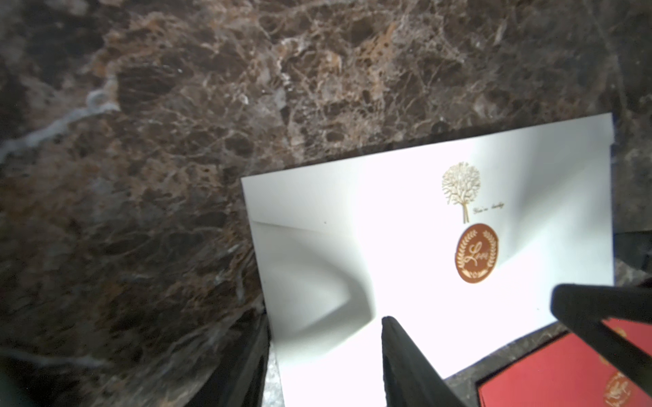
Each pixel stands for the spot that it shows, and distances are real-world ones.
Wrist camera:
From pixel (x=446, y=148), how far is pixel (x=189, y=174)? about 11.5 cm
From pixel (x=395, y=66), how far is pixel (x=569, y=38)? about 11.6 cm
From pixel (x=445, y=278), how far is pixel (x=236, y=207)? about 10.6 cm
